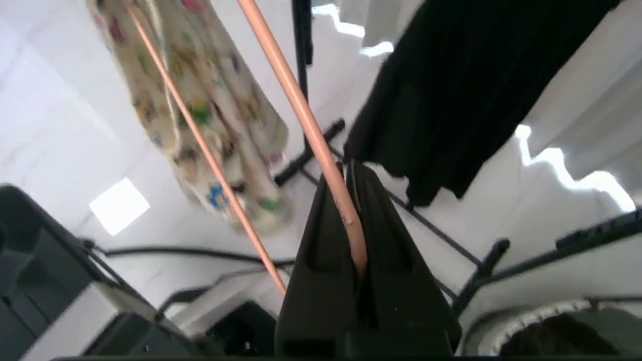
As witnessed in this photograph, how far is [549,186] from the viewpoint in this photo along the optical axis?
3.859 feet

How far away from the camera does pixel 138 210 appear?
1.157 metres

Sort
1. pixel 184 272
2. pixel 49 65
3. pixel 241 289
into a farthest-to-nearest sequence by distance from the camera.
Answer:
pixel 49 65
pixel 184 272
pixel 241 289

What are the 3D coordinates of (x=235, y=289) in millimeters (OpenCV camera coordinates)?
(-211, 270, 804)

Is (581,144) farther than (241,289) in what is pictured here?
Yes

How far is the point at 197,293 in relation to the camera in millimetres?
830

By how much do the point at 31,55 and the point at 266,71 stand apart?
3.626 feet

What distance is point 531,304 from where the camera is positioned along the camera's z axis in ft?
3.376

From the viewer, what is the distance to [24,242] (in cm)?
39.7

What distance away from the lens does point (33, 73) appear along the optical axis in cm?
143.2

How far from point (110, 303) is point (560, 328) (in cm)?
110.4

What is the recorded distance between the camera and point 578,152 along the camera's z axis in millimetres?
1104

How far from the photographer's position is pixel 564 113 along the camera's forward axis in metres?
1.066

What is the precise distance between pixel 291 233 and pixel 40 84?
131.2cm

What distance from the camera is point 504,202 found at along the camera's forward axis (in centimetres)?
116.9

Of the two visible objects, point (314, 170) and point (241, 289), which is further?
point (314, 170)

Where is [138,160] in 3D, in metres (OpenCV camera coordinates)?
(-0.698, -0.077, 1.239)

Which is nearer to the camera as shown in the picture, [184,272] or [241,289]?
[241,289]

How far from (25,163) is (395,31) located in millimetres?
1585

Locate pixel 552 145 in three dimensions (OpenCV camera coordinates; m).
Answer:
(0.832, -0.126, 1.152)

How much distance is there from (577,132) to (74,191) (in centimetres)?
178.4

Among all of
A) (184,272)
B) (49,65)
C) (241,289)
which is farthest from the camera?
(49,65)

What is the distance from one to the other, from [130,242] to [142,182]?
0.227 meters
